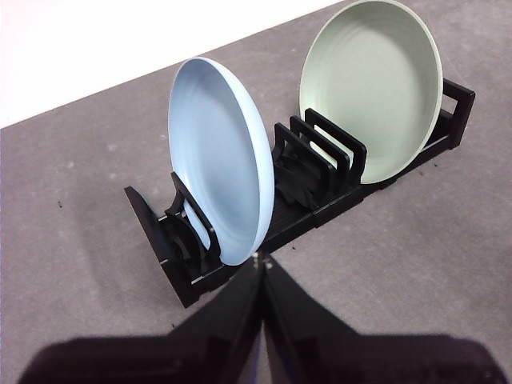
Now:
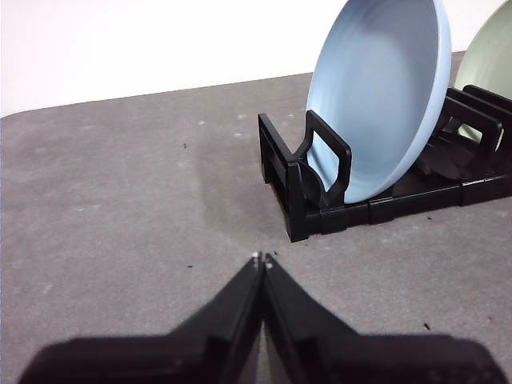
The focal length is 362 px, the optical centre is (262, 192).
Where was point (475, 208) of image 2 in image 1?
[327, 227]
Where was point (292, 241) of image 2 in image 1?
[185, 307]
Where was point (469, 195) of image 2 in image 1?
[321, 218]
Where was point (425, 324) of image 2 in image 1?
hidden
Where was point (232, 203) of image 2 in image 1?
[124, 274]
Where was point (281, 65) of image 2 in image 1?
[140, 63]
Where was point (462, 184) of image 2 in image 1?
[314, 213]
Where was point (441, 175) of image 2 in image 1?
[298, 203]
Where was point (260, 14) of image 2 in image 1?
[100, 17]
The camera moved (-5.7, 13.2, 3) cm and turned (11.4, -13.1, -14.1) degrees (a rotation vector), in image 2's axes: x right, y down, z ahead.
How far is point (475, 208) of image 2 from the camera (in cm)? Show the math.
Match in image 1: (327, 227)
Lens distortion: small
Corrected for the turn = (327, 227) rotated by (-11.4, 13.1, 14.1) degrees = (401, 335)
Shift in y = 335 − 208 = 127 px
Pixels from centre = 335 − 192 = 143 px
Depth = (focal length × move down − pixels from centre × move ahead) / shift = (362 × 13.2 − 143 × 3) / 127 = (4778.4 − 429) / 127 = 4349.4 / 127 = 34.2 cm
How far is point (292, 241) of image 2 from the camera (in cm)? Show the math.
Match in image 1: (185, 307)
Lens distortion: small
Corrected for the turn = (185, 307) rotated by (-11.4, 13.1, 14.1) degrees = (230, 373)
Shift in y = 373 − 241 = 132 px
Pixels from centre = 373 − 192 = 181 px
Depth = (focal length × move down − pixels from centre × move ahead) / shift = (362 × 13.2 − 181 × 3) / 132 = (4778.4 − 543) / 132 = 4235.4 / 132 = 32.1 cm
